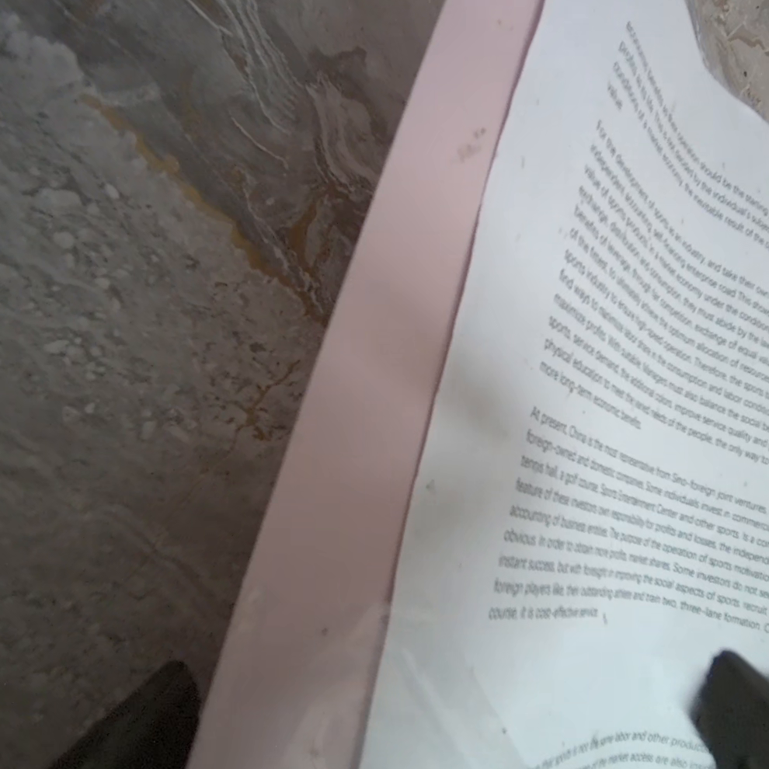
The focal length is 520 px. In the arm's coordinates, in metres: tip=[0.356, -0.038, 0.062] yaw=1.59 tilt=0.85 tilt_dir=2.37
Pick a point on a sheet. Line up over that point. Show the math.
Sheet: pixel (648, 391)
Spot straight below the gripper: (318, 617)
Error right in the picture: about 0.091 m
Error up in the picture: about 0.056 m
Picture right, in the arm's axes = (cos(yaw), sin(yaw)) = (cos(1.59), sin(1.59)) = (-0.019, 1.000)
Picture up, in the arm's axes = (-sin(yaw), cos(yaw)) = (-1.000, -0.019)
Move = error right * picture right + error up * picture up = 0.091 * (-0.019, 1.000) + 0.056 * (-1.000, -0.019) = (-0.058, 0.090) m
New position = tip + move = (0.356, -0.038) + (-0.058, 0.090) = (0.298, 0.052) m
Length of the move = sqrt((-0.058)^2 + 0.090^2) = 0.107 m
Lined up to begin with (within 0.02 m)? 0.107 >= 0.02, so no
